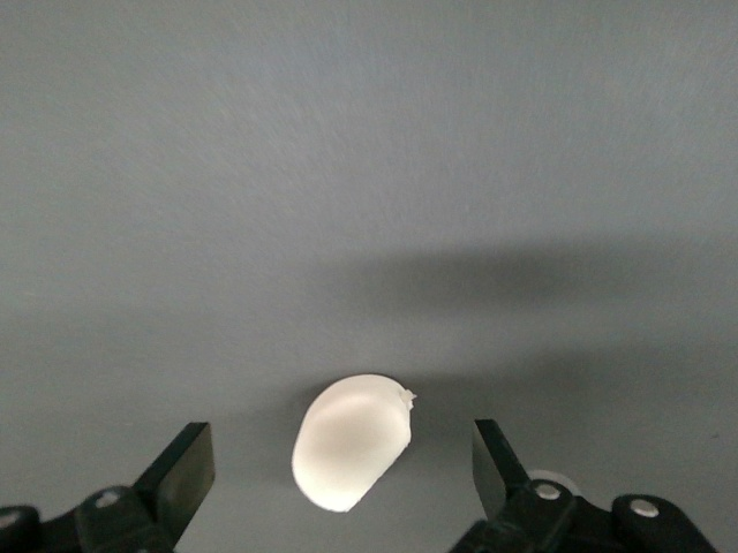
1. How wide does the small off-white rounded bun at column 354, row 431 measure?
A) 4.1 cm
B) 11.1 cm
C) 6.8 cm
D) 2.5 cm
C)
2. From this vantage point, how far off is the small off-white rounded bun at column 354, row 431?
A) 9.7 cm
B) 20.6 cm
B)
